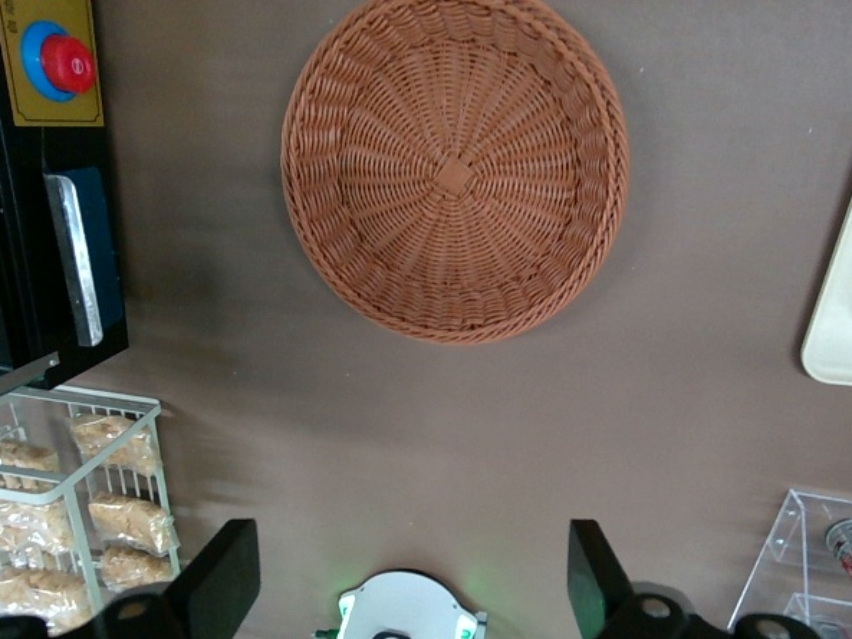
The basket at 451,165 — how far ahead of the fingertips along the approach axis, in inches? 14.4 inches.
